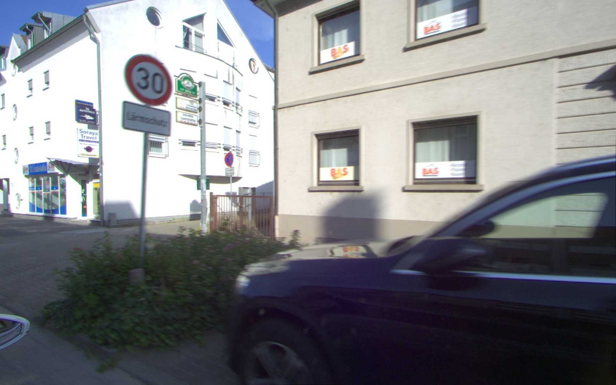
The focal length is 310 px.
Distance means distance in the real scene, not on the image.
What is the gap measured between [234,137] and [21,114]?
13607mm

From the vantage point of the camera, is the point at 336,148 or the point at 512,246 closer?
the point at 512,246

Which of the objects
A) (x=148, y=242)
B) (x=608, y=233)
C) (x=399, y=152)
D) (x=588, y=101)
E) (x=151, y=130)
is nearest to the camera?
(x=608, y=233)

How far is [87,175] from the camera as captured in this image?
667 inches

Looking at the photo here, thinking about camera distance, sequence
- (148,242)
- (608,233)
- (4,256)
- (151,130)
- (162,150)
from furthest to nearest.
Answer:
(162,150) > (148,242) > (4,256) > (151,130) > (608,233)

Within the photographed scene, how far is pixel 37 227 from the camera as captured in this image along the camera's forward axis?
1385cm

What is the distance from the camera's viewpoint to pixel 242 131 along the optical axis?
71.1 ft

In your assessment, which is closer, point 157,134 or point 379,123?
point 157,134

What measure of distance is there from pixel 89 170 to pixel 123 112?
13982 millimetres

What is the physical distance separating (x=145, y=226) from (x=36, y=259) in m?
7.29

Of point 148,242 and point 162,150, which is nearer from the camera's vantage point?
point 148,242

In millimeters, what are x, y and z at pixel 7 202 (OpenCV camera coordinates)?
(-21509, 276, 22500)

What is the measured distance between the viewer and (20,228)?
13.6 metres

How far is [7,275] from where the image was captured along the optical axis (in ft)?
20.0

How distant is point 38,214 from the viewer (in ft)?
62.1

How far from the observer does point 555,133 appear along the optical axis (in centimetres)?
586

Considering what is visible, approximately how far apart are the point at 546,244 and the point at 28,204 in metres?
26.1

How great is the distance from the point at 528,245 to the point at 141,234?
1238cm

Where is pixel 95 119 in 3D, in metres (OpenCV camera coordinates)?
(-9.67, -3.45, 14.29)

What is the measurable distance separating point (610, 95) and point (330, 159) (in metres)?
5.88

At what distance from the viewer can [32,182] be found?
19766 mm

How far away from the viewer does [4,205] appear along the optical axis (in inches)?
1005

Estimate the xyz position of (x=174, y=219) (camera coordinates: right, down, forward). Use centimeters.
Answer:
(-721, 108, 1693)
